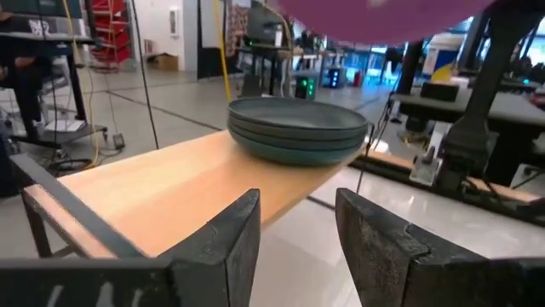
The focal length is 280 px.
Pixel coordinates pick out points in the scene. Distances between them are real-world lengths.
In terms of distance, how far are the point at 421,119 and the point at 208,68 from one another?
537.1cm

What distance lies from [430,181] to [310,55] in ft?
14.956

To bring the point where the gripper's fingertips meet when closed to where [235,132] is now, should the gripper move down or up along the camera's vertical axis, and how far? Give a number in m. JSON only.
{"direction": "up", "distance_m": 0.049}

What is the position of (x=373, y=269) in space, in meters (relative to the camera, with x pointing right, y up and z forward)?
(0.027, -0.031, 0.074)

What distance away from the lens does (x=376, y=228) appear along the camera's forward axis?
0.071 m

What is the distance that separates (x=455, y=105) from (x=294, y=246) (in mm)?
768

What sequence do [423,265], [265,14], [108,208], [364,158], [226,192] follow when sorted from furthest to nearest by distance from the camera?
[265,14]
[364,158]
[226,192]
[108,208]
[423,265]

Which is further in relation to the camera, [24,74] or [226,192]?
[24,74]

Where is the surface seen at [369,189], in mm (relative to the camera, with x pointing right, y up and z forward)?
(213, -75, 623)

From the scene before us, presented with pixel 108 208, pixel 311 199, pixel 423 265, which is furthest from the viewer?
pixel 311 199

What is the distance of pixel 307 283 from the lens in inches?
14.69

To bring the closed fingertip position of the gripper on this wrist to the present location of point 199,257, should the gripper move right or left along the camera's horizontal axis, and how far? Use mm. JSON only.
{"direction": "left", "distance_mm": 26}

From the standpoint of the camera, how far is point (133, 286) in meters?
0.035

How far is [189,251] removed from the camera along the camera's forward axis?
6.1cm

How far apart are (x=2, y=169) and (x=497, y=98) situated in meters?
2.715

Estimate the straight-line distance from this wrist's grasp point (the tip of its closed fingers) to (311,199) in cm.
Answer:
46.7

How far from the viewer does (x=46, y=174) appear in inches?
9.06

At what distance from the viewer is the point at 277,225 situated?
1.584 ft

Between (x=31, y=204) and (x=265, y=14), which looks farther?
(x=265, y=14)

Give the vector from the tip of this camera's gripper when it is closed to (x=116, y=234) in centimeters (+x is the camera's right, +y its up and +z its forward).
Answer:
(-11.0, -3.0, 6.3)

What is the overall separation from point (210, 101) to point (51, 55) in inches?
86.59

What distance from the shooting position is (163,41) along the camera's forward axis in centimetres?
594.2

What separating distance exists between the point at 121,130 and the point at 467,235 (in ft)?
10.501

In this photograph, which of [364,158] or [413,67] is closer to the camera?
[364,158]

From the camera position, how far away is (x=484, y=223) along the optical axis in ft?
1.742

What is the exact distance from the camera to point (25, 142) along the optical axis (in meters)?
2.413

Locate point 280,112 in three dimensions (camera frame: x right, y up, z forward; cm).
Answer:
(0.9, 7.0, 44.5)
